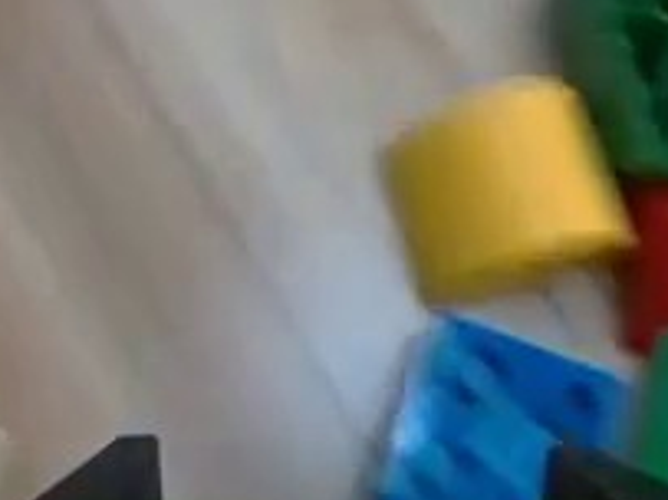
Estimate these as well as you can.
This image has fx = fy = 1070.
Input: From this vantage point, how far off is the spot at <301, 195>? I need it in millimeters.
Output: 198 mm
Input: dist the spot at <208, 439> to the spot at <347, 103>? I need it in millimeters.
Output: 68 mm
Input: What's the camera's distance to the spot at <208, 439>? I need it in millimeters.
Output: 184 mm
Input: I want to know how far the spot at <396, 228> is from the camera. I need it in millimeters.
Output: 199 mm
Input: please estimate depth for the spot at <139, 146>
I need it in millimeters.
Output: 197 mm
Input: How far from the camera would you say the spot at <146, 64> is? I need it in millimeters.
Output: 202 mm
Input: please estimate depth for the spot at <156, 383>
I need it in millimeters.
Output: 185 mm
